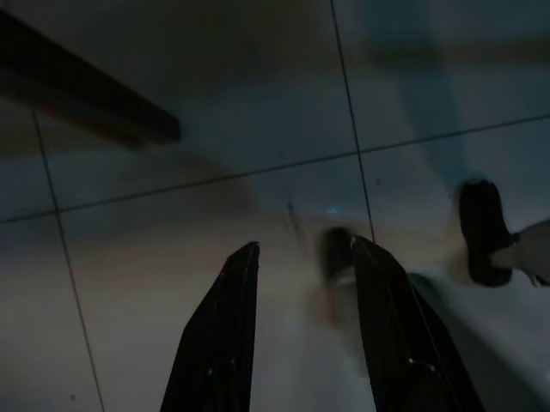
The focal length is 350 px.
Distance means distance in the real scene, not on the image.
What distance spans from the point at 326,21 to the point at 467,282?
56.9cm

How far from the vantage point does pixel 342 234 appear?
667 mm

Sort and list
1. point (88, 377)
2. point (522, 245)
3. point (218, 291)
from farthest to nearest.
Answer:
point (88, 377) → point (522, 245) → point (218, 291)

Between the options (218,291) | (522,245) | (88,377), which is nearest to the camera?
(218,291)

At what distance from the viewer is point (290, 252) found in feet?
2.217

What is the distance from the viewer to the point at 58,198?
2.267 feet

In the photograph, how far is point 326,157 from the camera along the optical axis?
2.183ft

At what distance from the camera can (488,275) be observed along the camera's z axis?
62.1cm

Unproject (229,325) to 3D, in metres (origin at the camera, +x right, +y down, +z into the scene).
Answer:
(-0.010, 0.026, 0.074)

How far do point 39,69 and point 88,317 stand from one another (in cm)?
56.0

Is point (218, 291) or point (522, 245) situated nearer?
point (218, 291)

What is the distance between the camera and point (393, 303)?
82mm

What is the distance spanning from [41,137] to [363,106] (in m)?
0.626

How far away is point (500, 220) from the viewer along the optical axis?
0.631 metres

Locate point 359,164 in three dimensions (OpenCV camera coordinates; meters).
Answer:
(0.159, -0.079, 0.664)

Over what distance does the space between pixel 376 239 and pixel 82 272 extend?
58.6 cm

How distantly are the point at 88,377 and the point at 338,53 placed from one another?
81.6 centimetres

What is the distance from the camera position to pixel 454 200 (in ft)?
2.182

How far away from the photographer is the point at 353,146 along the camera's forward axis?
2.175 ft

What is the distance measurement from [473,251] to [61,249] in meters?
0.797

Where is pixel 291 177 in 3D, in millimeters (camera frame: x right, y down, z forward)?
(30, -54, 669)

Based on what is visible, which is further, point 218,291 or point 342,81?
point 342,81
